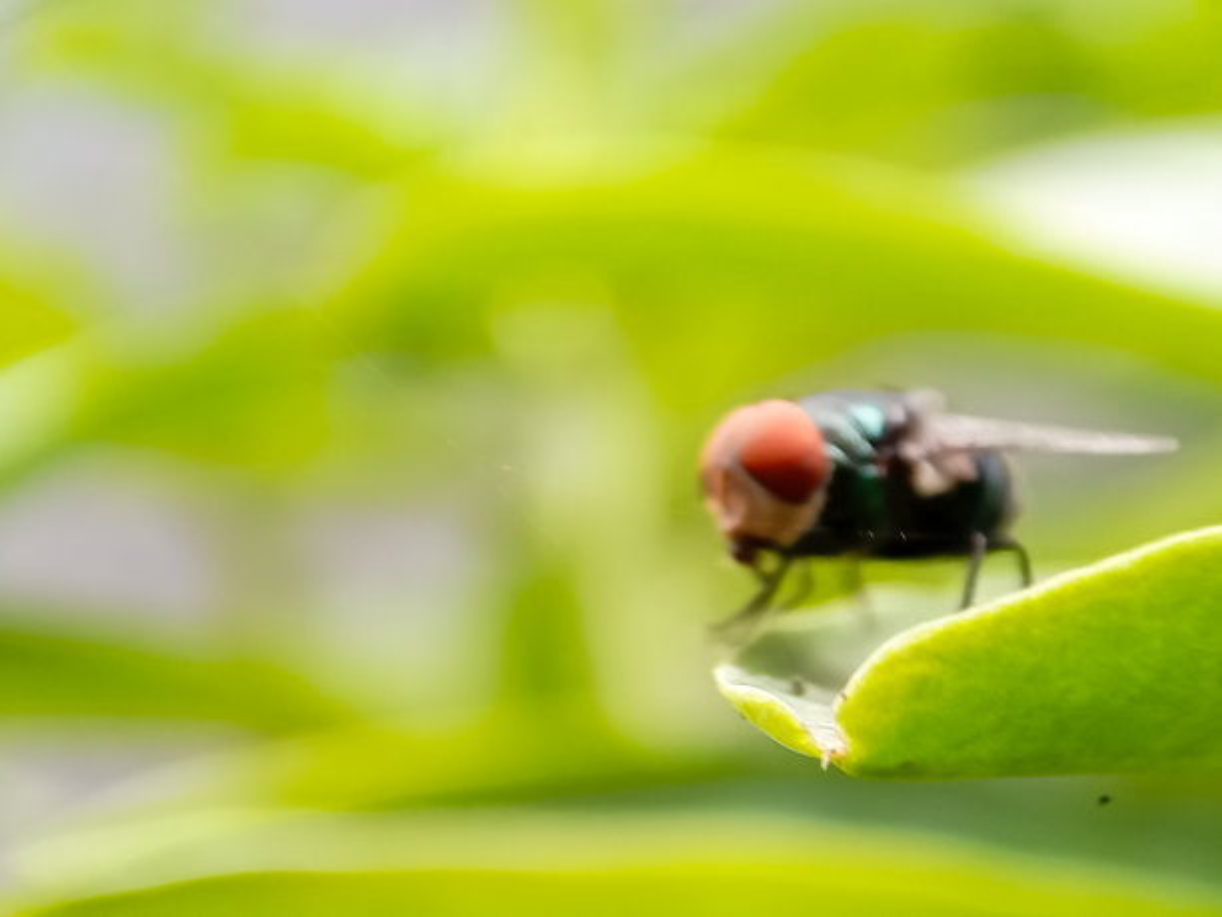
**please estimate depth for the fly
Answer in inches.**
2.2

**please estimate depth for the surface at [629, 780]
Answer in inches.**
2.3

**please estimate depth for the surface at [1099, 84]
Answer in inches.**
2.9

**please estimate depth for the surface at [408, 262]
Answer in inches.**
2.2

**please estimate depth for the surface at [627, 546]
Answer in inches.**
2.6

